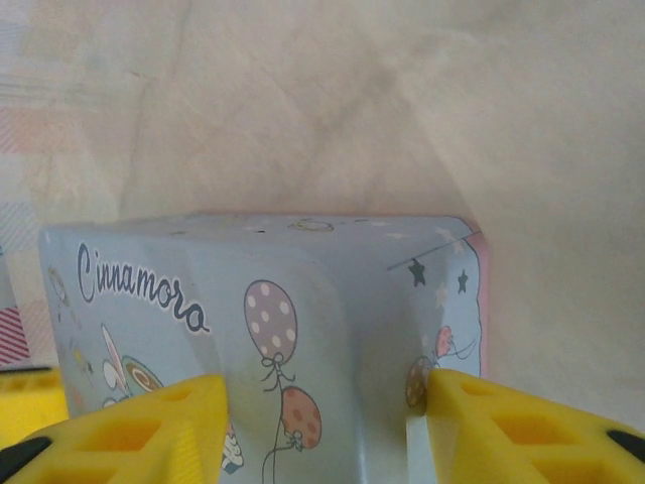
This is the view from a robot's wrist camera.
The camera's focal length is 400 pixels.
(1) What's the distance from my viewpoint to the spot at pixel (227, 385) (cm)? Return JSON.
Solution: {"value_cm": 9.2}
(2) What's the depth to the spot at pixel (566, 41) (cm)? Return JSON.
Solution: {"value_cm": 10.0}
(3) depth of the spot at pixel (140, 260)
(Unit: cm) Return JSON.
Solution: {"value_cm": 10.8}
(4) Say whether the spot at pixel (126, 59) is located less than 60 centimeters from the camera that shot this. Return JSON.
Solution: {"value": true}
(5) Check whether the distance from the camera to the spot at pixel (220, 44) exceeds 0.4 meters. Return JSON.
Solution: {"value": false}
